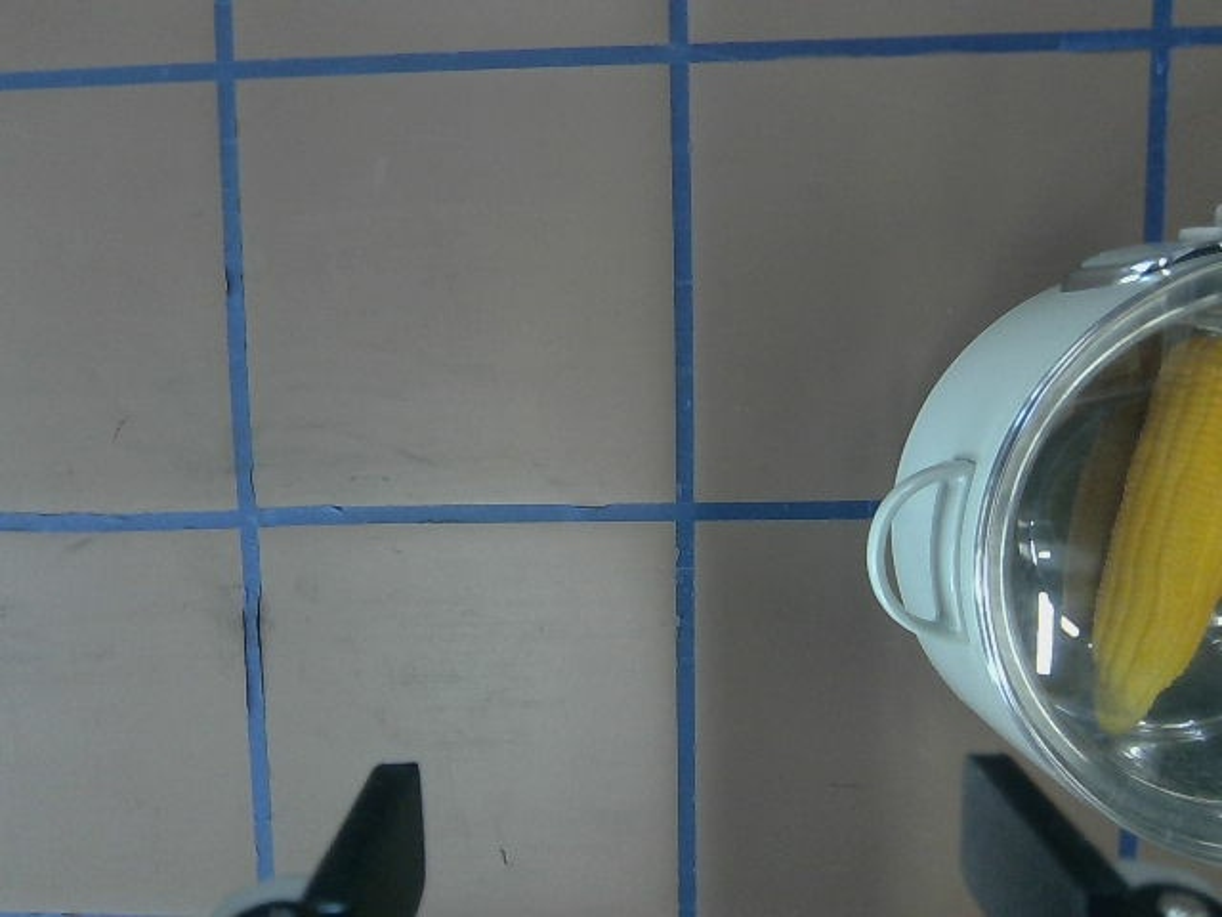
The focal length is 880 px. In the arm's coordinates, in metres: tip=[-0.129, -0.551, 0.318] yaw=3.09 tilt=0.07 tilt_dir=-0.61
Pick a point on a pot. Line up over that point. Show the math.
Pot: pixel (982, 553)
Where the gripper would land: (672, 526)
Offset right in the image ~ 0.117 m
Offset up in the image ~ 0.009 m (measured parallel to the ground, though from here the point appears below the landing spot)
Image right, in the arm's axes = (cos(yaw), sin(yaw)) = (cos(3.09), sin(3.09)) = (-0.999, 0.052)
Image up, in the arm's axes = (-sin(yaw), cos(yaw)) = (-0.052, -0.999)
Move = offset right * image right + offset up * image up = 0.117 * (-0.999, 0.052) + 0.009 * (-0.052, -0.999) = (-0.117, -0.003) m
Target = tip + move = (-0.129, -0.551) + (-0.117, -0.003) = (-0.246, -0.554) m
Distance to move = sqrt((-0.117)**2 + (-0.003)**2) = 0.117 m
Lined up before moving (within 0.02 m)? 0.117 >= 0.02, so no
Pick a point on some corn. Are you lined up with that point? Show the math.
Corn: pixel (1159, 587)
Where the gripper would land: (672, 526)
Offset right in the image ~ 0.210 m
Offset up in the image ~ -0.014 m
Image right, in the arm's axes = (cos(yaw), sin(yaw)) = (cos(3.09), sin(3.09)) = (-0.999, 0.052)
Image up, in the arm's axes = (-sin(yaw), cos(yaw)) = (-0.052, -0.999)
Move = offset right * image right + offset up * image up = 0.210 * (-0.999, 0.052) + (-0.014) * (-0.052, -0.999) = (-0.209, 0.025) m
Target = tip + move = (-0.129, -0.551) + (-0.209, 0.025) = (-0.338, -0.526) m
Distance to move = sqrt((-0.209)**2 + 0.025**2) = 0.210 m
Lined up (within 0.02 m)? 0.210 >= 0.02, so no
